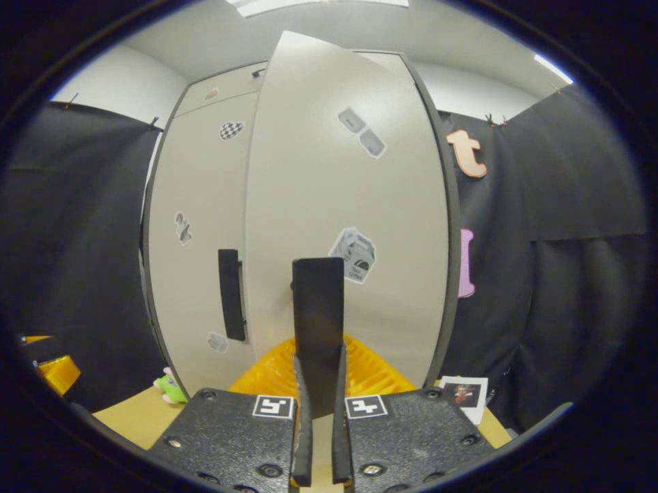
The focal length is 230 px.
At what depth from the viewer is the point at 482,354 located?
754 millimetres

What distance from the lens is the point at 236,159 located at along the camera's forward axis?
29.7cm

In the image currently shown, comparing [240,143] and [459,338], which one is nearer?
[240,143]

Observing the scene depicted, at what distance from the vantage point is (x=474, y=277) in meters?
0.771

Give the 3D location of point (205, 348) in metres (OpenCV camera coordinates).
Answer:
(-0.223, 0.211, 0.314)

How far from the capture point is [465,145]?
30.47 inches

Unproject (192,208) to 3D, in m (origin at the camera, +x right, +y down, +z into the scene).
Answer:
(-0.217, -0.071, 0.300)

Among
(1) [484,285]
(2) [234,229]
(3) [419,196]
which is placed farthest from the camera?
(1) [484,285]

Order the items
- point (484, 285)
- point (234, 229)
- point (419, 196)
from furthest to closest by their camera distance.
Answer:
point (484, 285) > point (234, 229) > point (419, 196)

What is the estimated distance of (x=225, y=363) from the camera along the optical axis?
0.313m

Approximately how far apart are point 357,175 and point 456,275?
0.636ft

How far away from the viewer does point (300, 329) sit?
0.117m

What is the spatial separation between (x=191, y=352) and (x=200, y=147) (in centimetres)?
43.4

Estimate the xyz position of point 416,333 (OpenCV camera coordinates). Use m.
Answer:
(0.118, 0.131, 0.256)

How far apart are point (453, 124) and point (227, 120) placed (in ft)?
3.313

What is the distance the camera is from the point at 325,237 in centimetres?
24.6

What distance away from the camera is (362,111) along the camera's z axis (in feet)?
0.795

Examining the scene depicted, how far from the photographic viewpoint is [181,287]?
30.7 cm

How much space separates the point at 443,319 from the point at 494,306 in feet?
2.592

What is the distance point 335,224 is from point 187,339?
360mm

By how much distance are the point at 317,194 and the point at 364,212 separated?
0.194ft

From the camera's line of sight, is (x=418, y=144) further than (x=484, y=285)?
No

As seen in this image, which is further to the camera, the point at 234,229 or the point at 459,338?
the point at 459,338
